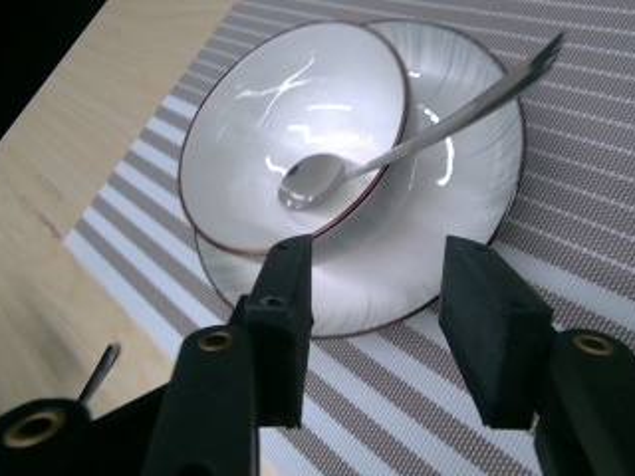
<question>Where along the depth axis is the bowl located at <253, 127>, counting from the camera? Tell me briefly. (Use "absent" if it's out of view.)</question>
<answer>The bowl located at <253, 127> has a depth from the camera of 22.6 centimetres.</answer>
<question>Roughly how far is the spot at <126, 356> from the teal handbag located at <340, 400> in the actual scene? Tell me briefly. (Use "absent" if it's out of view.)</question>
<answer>absent</answer>
